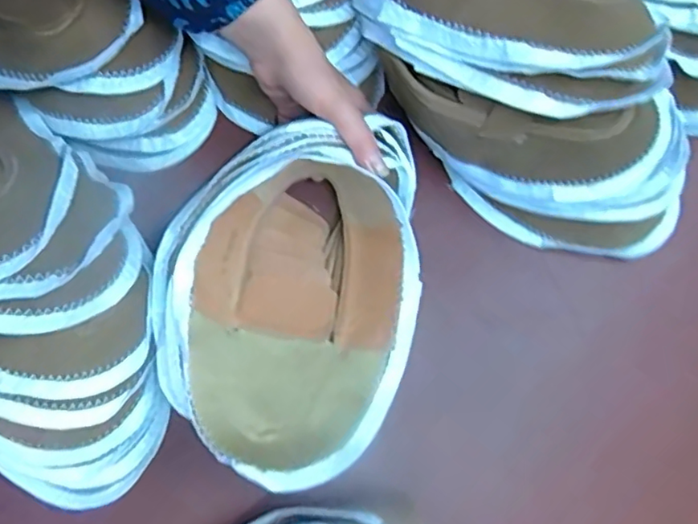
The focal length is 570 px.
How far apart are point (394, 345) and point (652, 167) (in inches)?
10.57

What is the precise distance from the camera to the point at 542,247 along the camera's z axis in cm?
55.5

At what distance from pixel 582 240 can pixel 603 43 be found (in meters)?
0.198

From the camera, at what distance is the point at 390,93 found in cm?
55.8

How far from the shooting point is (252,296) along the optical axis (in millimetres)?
482

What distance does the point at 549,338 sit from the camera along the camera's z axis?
546mm

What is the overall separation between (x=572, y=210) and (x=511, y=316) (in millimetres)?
118

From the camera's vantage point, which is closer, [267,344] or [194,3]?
[194,3]

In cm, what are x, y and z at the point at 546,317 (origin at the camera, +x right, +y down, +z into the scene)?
(19.0, 5.3, 54.8)

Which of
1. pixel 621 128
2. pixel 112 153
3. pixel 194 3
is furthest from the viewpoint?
pixel 112 153

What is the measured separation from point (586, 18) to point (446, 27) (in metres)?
0.098

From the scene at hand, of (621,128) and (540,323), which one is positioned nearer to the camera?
(621,128)

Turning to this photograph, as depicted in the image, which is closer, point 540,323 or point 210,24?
point 210,24

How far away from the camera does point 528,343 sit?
1.812ft

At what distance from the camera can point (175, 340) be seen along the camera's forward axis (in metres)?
0.422

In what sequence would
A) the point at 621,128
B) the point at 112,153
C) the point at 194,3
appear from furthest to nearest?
the point at 112,153 → the point at 621,128 → the point at 194,3

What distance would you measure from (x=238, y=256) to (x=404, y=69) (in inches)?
8.21

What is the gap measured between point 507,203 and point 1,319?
422 millimetres

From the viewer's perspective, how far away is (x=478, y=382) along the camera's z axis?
0.561 metres

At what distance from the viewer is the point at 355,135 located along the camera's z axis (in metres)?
0.463

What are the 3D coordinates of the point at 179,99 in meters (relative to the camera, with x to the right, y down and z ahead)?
(-0.158, -0.152, 0.533)

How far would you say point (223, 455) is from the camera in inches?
15.74

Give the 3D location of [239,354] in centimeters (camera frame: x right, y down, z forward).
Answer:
(-8.5, 7.2, 44.4)
